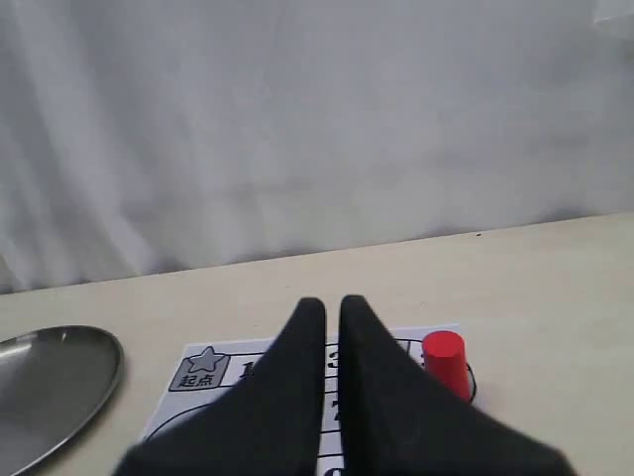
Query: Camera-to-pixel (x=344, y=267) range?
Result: 65.7cm
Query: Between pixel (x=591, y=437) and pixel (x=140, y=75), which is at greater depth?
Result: Pixel (x=140, y=75)
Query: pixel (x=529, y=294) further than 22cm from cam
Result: Yes
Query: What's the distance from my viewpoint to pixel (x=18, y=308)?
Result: 72.0cm
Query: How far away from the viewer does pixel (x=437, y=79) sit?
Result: 61.1cm
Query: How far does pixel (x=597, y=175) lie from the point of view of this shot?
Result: 64.9cm
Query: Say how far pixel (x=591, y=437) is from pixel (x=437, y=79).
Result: 42.1cm
